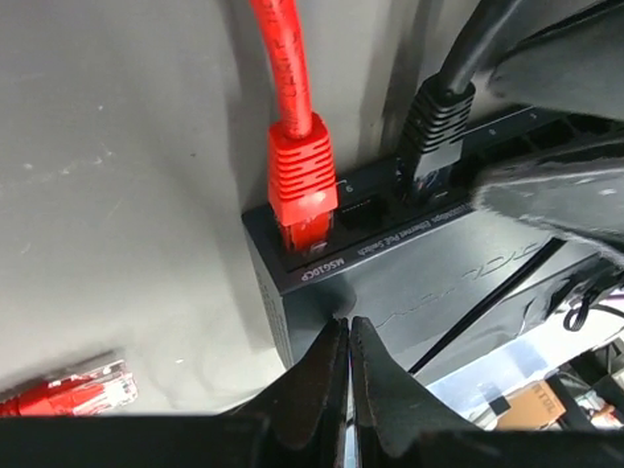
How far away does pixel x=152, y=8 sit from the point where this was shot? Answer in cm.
It's 8.1 centimeters away.
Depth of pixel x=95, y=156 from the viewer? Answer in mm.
It's roughly 98 millimeters from the lens.
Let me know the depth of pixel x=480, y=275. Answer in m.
Approximately 0.179 meters.
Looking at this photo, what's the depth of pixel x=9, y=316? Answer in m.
Around 0.122 meters.
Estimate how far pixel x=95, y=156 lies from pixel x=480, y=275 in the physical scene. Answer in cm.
Looks like 13.1 centimeters.
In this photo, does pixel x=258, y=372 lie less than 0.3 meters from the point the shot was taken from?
yes
